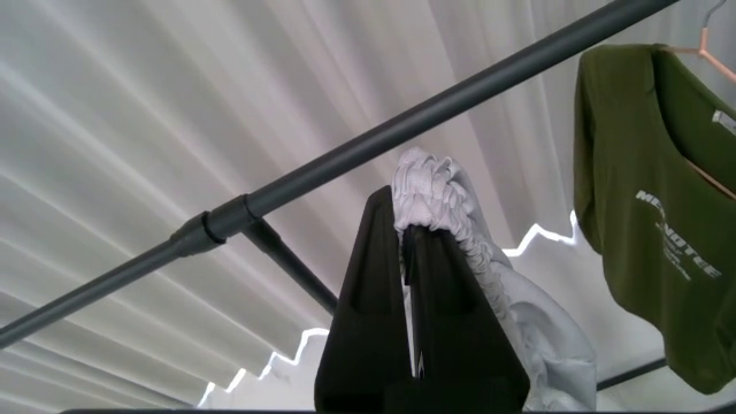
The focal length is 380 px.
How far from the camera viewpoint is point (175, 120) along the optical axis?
87.2cm

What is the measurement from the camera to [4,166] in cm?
87.3

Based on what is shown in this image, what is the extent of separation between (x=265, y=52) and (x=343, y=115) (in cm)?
24.7

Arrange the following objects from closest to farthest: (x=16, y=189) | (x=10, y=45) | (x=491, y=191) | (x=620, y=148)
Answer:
(x=620, y=148)
(x=10, y=45)
(x=16, y=189)
(x=491, y=191)

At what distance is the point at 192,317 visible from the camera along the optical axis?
132.0 cm

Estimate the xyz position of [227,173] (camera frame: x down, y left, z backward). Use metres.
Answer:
(-0.097, 0.380, -1.002)

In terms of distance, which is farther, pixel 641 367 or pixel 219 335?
pixel 219 335

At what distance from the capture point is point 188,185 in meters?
1.00

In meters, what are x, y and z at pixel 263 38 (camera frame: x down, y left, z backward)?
(-0.368, 0.224, -0.797)

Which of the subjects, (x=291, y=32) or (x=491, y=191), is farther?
(x=491, y=191)

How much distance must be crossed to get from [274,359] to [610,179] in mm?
1487

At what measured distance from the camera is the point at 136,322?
126.2cm

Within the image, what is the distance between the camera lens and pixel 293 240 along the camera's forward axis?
118.7 cm

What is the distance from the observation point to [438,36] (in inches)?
34.60

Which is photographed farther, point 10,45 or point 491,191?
point 491,191

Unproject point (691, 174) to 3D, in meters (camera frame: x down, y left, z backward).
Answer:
(-0.041, -0.373, -0.426)

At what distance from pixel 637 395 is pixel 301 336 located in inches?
46.18

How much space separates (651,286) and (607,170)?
26.2 cm

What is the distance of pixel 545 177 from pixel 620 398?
2.252ft

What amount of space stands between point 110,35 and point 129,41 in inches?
1.28

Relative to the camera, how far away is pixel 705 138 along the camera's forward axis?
390 mm

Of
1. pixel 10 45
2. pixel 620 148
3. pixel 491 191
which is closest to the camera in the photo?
pixel 620 148

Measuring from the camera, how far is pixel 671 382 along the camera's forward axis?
1006 mm
